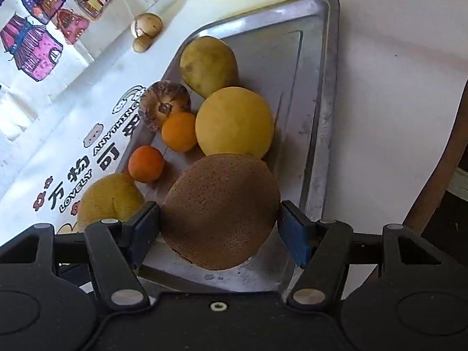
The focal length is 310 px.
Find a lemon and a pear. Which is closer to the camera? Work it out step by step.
Lemon: pixel (234, 122), depth ≈ 19.7 cm
Pear: pixel (208, 65), depth ≈ 26.0 cm
Depths: 19.7 < 26.0
Answer: lemon
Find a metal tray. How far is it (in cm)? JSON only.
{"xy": [319, 112], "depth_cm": 20.3}
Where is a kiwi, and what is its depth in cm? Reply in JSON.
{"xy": [221, 210], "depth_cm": 12.4}
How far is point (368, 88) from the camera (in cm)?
20.7
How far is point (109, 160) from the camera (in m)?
0.334
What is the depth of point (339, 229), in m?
0.088
